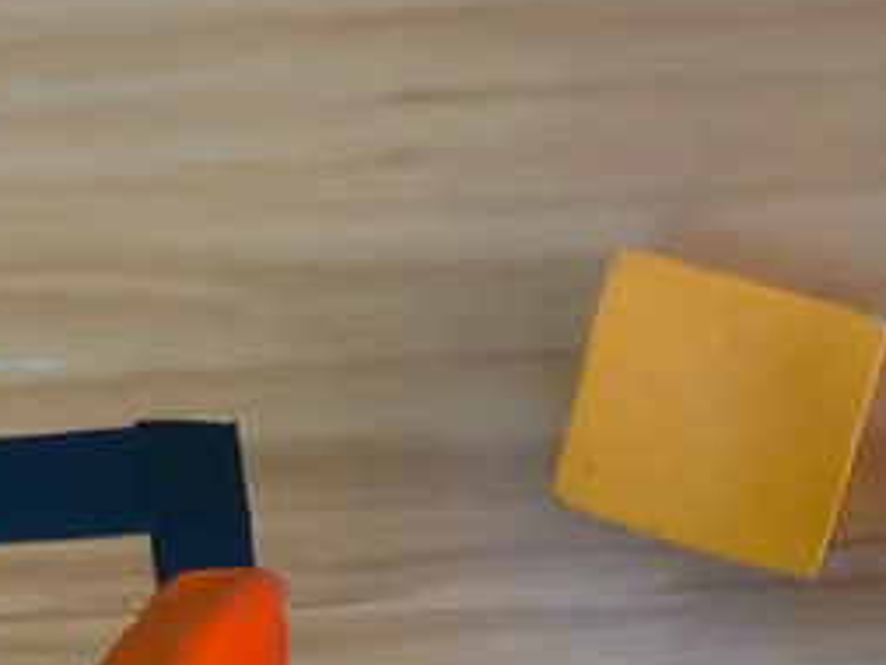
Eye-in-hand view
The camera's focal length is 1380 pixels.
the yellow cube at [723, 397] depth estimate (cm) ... 19.3
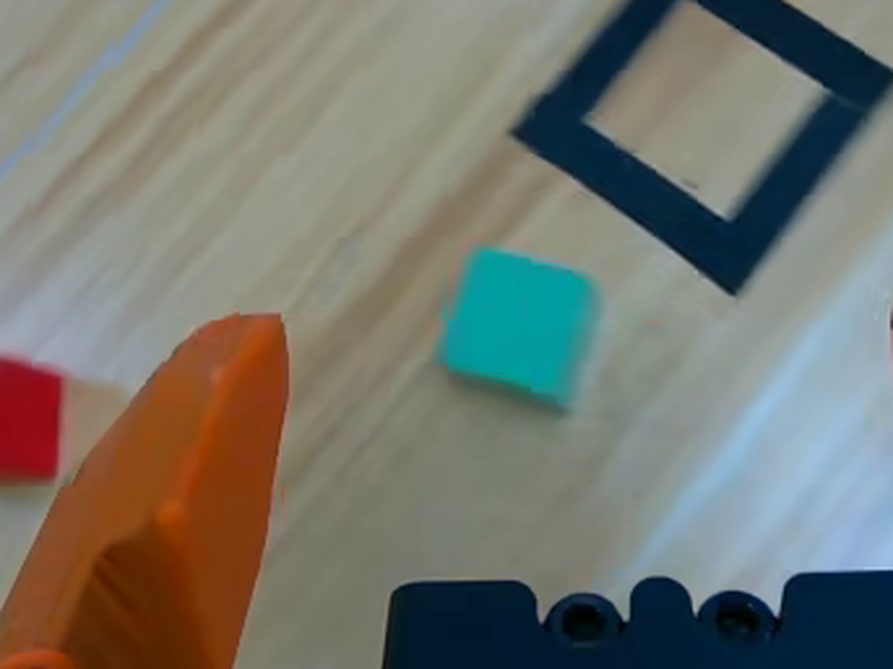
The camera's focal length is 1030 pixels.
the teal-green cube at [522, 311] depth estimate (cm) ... 31.8
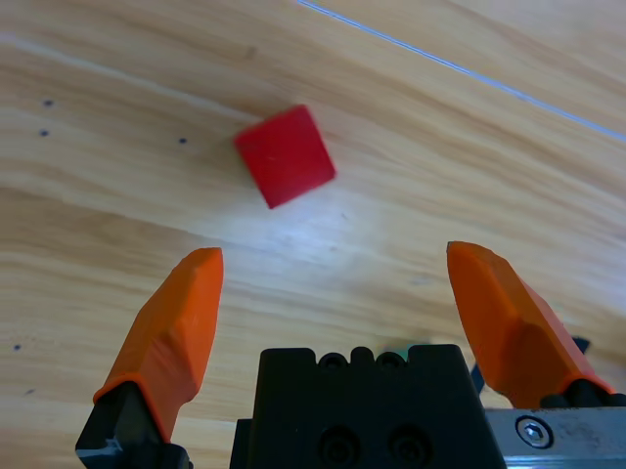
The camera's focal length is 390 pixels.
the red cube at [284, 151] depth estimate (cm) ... 19.2
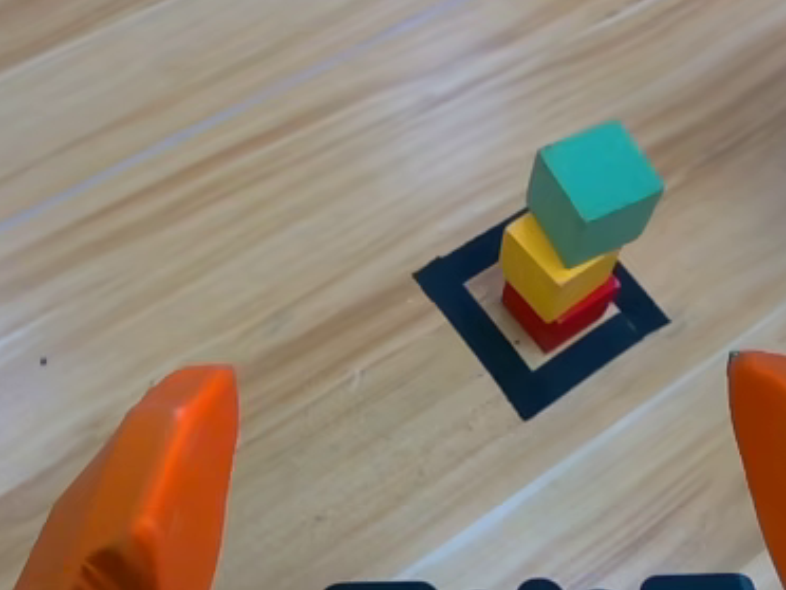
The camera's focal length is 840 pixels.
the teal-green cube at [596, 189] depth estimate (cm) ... 34.4
